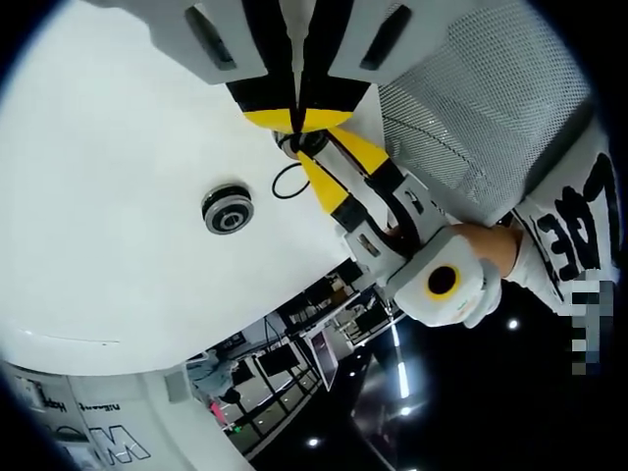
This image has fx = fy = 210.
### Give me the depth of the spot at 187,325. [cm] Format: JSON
{"value_cm": 35.8}

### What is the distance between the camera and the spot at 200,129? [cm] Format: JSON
{"value_cm": 10.6}

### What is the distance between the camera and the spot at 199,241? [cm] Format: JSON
{"value_cm": 18.8}

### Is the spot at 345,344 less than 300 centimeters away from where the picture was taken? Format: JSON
{"value": false}

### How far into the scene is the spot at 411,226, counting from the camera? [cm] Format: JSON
{"value_cm": 14.8}

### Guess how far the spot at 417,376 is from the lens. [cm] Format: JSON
{"value_cm": 239.1}

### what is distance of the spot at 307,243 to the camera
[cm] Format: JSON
{"value_cm": 34.0}

